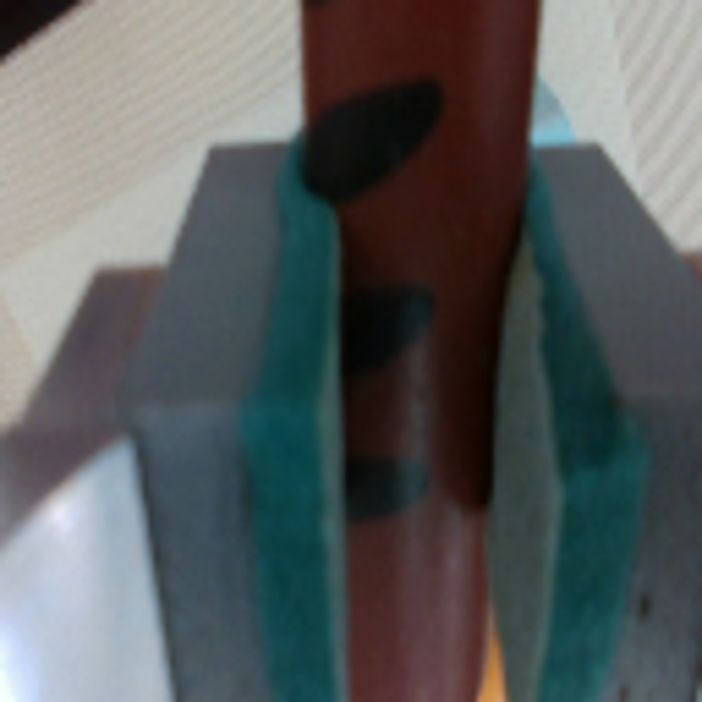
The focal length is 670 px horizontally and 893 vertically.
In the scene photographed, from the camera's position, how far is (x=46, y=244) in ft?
0.662

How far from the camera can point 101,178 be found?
197mm

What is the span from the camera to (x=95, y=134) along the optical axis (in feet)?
0.630

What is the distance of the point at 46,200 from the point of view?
0.197 metres

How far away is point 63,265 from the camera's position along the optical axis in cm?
20.5

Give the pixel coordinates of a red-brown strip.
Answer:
(414, 112)

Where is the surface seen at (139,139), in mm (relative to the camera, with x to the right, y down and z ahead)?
(-61, -47, 194)

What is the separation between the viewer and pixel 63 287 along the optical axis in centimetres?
20.7

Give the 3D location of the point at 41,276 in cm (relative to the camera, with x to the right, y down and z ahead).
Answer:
(-9.4, -1.8, 20.5)

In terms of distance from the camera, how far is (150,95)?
0.190 meters

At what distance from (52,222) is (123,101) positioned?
36mm

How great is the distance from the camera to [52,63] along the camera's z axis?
0.184 m
